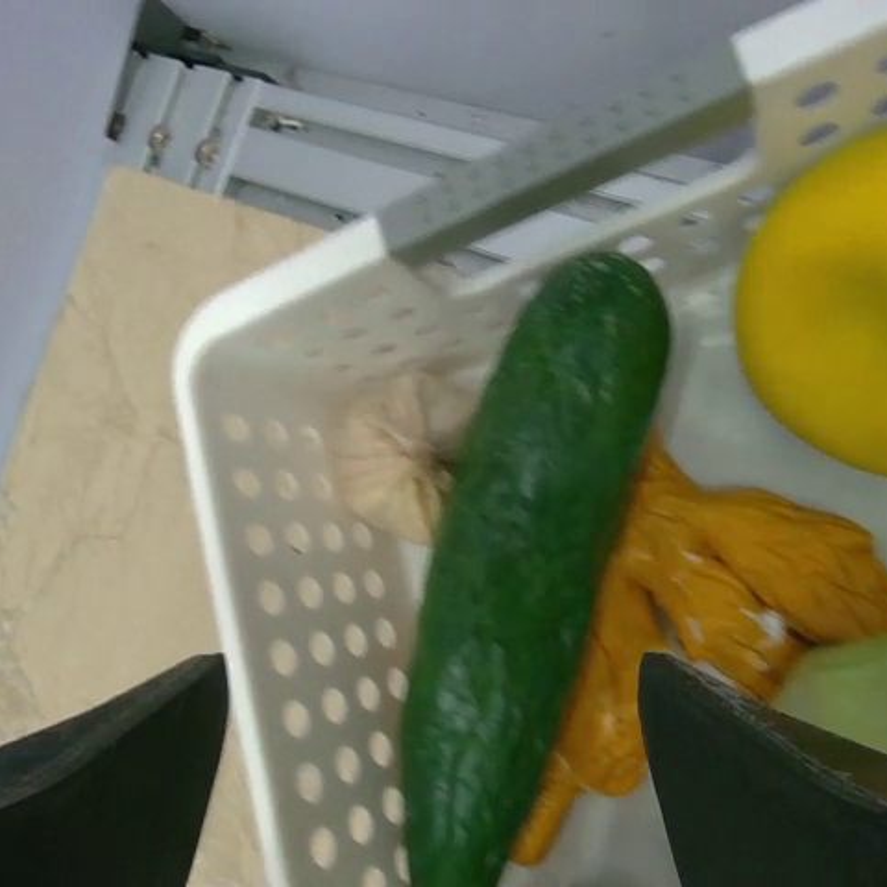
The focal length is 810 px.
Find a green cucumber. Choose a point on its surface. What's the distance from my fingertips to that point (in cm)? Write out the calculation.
Where the fingertips would meet: pixel (428, 652), depth ≈ 14.6 cm
Green cucumber: pixel (560, 425), depth ≈ 18.4 cm
Forward = object depth − fingertip depth = 18.4 − 14.6 = 3.8 cm
Right of the fingertips ≈ 3.0 cm
Down from the fingertips ≈ -4.2 cm
Straight-line distance = √(forward² + right² + down²) = √(3.8² + 3.0² + (-4.2)²) = 6.4 cm
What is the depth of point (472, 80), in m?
0.299
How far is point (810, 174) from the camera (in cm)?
16.7
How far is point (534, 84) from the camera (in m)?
0.281
